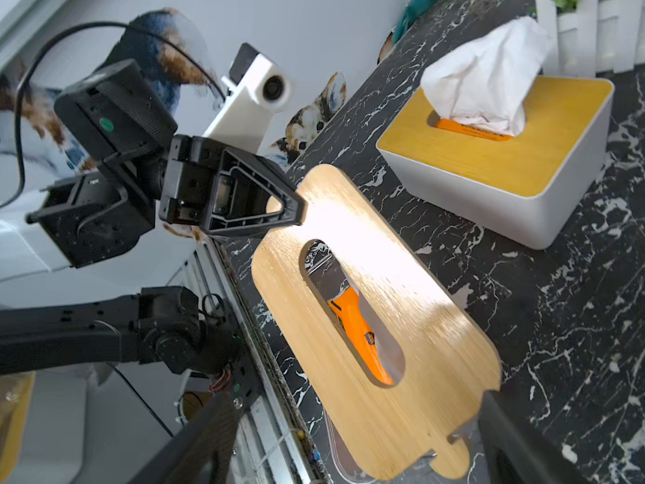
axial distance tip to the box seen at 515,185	19.7 cm
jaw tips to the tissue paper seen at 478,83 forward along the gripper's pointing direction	27.4 cm
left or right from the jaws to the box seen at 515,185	right
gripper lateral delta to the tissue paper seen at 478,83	right: 11.5 cm
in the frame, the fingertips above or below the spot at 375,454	above
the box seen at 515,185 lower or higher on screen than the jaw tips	higher
